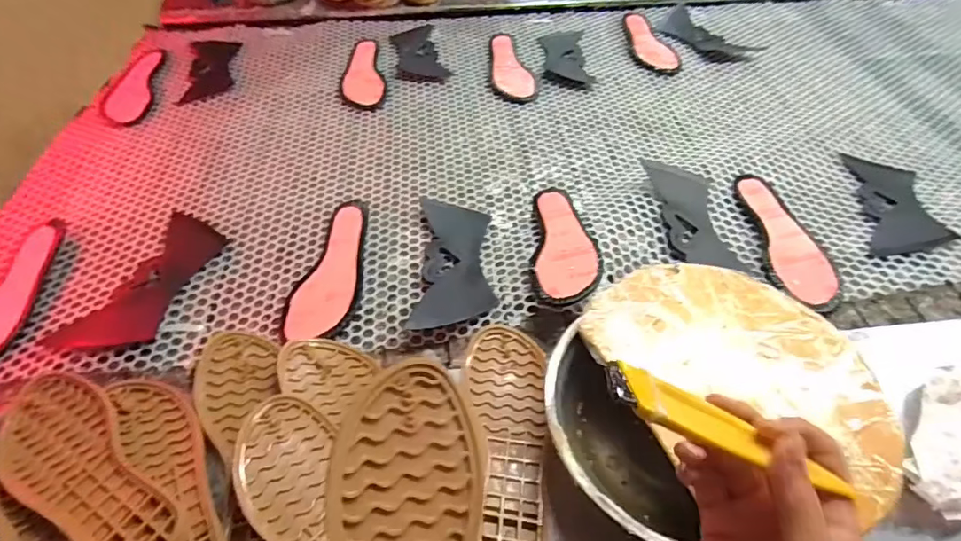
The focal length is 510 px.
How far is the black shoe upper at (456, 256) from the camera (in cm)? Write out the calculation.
Edge pixels: (434, 199), (434, 328)
Physical span across the view ≈ 15.7 cm
Span in pixels = 328 - 199 = 129 px
Depth = focal length · physical span / span in pixels = 510 · 15.7 / 129 = 62.1 cm
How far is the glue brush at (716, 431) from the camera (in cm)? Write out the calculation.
Edge pixels: (608, 378), (855, 495)
Physical span across the view ≈ 14.3 cm
Span in pixels = √((855 - 608)² + (495 - 378)²) = 273 px
Depth = focal length · physical span / span in pixels = 510 · 14.3 / 273 = 26.7 cm
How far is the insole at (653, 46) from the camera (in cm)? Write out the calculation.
Edge pixels: (624, 14), (675, 72)
Physical span across the view ≈ 14.9 cm
Span in pixels = √((675 - 624)² + (72 - 14)²) = 77 px
Depth = focal length · physical span / span in pixels = 510 · 14.9 / 77 = 98.7 cm
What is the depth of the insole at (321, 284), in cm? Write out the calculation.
Edge pixels: (362, 203), (288, 341)
Physical span across the view ≈ 19.0 cm
Span in pixels = √((362 - 288)² + (341 - 203)²) = 157 px
Depth = focal length · physical span / span in pixels = 510 · 19.0 / 157 = 61.7 cm
